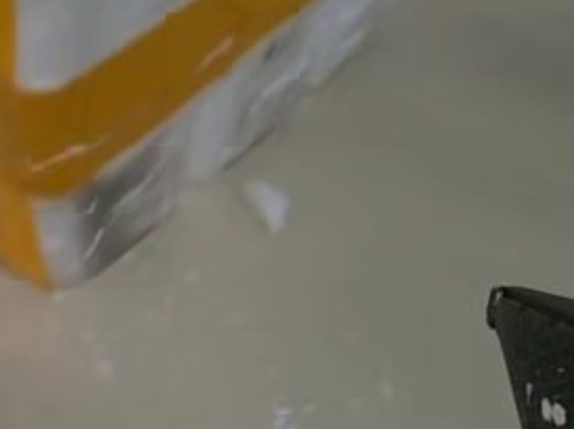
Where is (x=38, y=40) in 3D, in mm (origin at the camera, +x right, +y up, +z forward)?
(-59, 41, 192)

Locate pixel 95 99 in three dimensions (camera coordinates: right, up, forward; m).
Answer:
(-0.053, 0.032, 0.228)

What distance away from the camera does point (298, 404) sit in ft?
0.97

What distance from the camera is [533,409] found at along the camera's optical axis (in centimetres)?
9.9

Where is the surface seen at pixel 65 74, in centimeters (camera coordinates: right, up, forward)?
(-5.7, 3.6, 20.9)

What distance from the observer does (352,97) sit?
38.9 centimetres

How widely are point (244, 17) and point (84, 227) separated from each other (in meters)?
0.09

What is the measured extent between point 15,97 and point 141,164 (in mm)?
79

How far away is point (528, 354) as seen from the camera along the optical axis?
99mm

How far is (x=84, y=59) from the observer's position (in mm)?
211

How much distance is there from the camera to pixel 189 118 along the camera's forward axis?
28.6cm

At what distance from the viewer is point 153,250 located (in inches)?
12.80

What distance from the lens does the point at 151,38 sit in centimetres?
23.2

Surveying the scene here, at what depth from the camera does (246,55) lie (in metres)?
0.29
